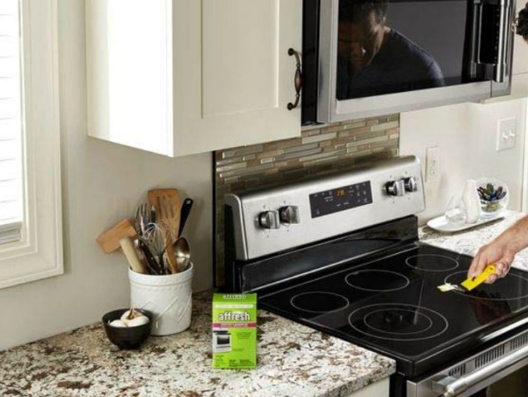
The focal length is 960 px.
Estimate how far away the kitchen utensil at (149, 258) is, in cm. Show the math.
Edge pixels: (136, 237), (160, 274)
Physical size: about 9.4 cm
Size in the image = sqrt((160 - 136)^2 + (274 - 237)^2) = 44 px
Distance from the camera = focal length * physical size / size in the image = 960 * 9.4 / 44 = 205.1 cm
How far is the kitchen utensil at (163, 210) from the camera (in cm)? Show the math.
Edge pixels: (162, 187), (172, 241)
Physical size: about 11.9 cm
Size in the image = sqrt((172 - 162)^2 + (241 - 187)^2) = 55 px
Distance from the camera = focal length * physical size / size in the image = 960 * 11.9 / 55 = 207.7 cm
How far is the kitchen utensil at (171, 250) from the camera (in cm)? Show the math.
Edge pixels: (170, 233), (172, 273)
Physical size: about 8.7 cm
Size in the image = sqrt((172 - 170)^2 + (273 - 233)^2) = 40 px
Distance from the camera = focal length * physical size / size in the image = 960 * 8.7 / 40 = 208.8 cm
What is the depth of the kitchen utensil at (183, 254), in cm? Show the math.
Edge pixels: (179, 237), (185, 269)
Physical size: about 7.2 cm
Size in the image = sqrt((185 - 179)^2 + (269 - 237)^2) = 33 px
Distance from the camera = focal length * physical size / size in the image = 960 * 7.2 / 33 = 209.5 cm
